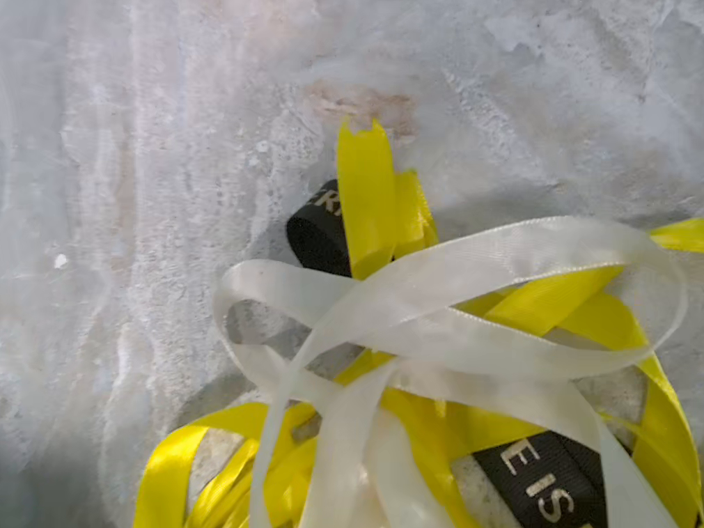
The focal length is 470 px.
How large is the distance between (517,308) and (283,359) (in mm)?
90

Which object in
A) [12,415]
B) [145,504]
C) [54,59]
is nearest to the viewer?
[145,504]

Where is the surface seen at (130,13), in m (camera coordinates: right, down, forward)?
(-0.133, -0.138, 0.275)

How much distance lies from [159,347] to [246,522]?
94mm

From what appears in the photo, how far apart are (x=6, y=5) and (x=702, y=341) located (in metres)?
0.424

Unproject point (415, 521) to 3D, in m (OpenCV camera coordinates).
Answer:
(0.018, 0.070, 0.136)

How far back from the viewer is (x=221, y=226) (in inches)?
8.60

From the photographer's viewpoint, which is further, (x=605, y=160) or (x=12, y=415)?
(x=12, y=415)

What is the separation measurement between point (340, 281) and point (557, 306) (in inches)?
2.80

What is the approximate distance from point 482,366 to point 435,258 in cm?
3.6

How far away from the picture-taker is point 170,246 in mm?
221

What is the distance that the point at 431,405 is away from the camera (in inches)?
6.20

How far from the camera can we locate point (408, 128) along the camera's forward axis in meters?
0.211

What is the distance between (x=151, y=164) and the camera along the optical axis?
23.9 centimetres

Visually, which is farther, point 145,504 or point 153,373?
point 153,373

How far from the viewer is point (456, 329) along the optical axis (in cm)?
15.6

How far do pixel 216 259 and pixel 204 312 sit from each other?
0.024 metres

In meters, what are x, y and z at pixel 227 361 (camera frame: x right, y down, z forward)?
(-0.054, 0.040, 0.197)

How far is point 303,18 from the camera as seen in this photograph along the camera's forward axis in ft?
0.799

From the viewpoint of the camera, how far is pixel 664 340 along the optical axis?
15.8 cm

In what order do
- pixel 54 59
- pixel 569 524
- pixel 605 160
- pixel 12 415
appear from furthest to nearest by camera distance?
1. pixel 54 59
2. pixel 12 415
3. pixel 605 160
4. pixel 569 524

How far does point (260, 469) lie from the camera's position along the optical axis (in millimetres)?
142
